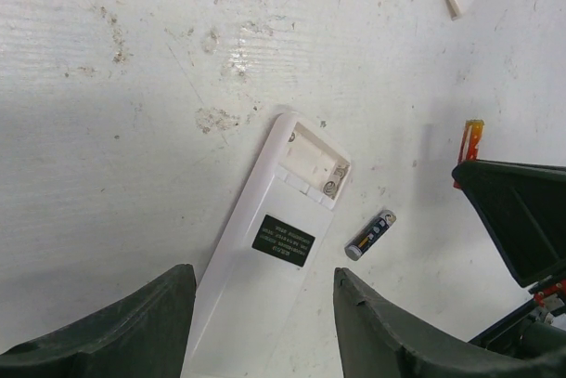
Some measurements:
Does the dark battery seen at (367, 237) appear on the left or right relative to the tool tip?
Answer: right
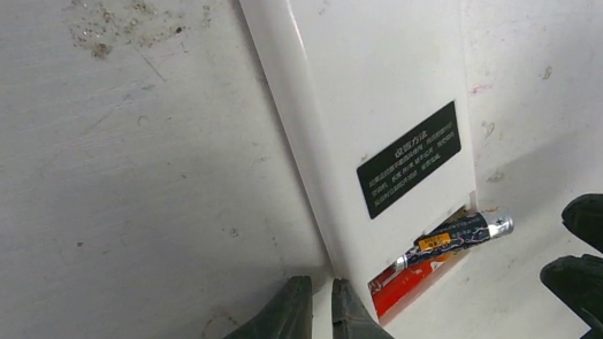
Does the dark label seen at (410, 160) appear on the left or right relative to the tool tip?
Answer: right
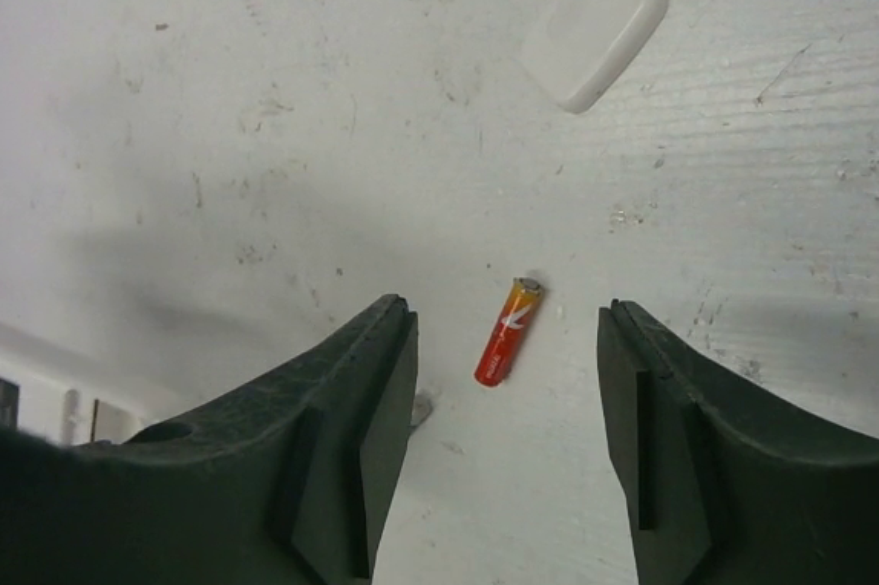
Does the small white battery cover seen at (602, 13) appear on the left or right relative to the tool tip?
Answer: right
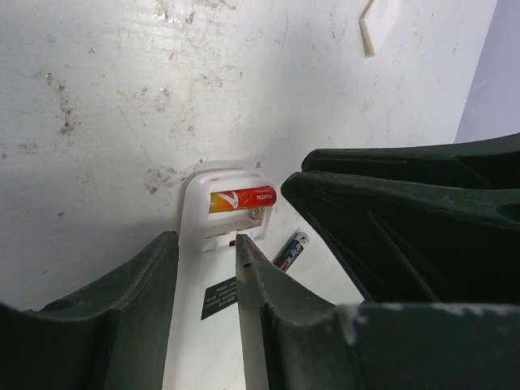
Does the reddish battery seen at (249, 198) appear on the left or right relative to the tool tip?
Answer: right
